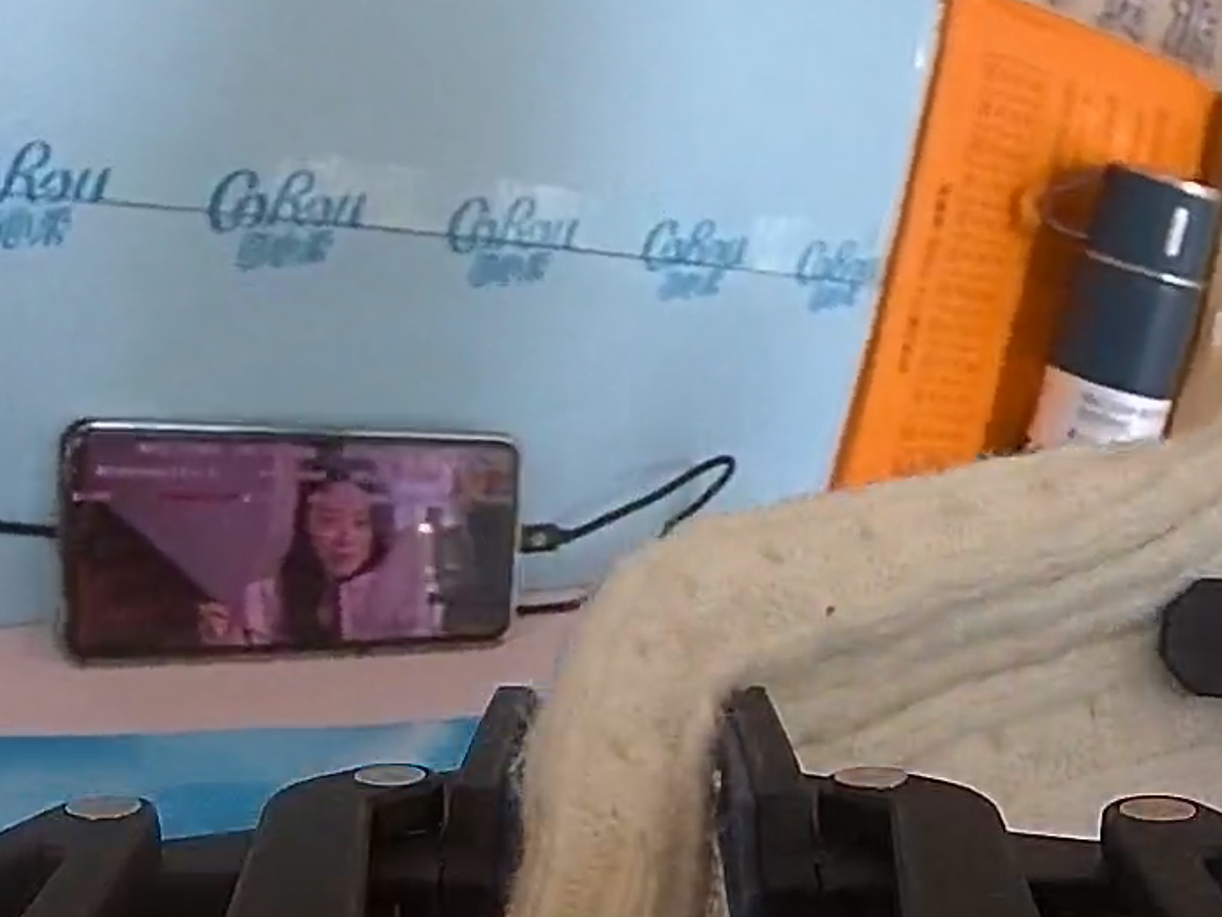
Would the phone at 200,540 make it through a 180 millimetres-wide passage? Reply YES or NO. YES
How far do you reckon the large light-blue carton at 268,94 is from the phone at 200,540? 14.2 centimetres
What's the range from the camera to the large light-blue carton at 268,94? 39.0 centimetres
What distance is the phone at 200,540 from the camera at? 40.1 centimetres
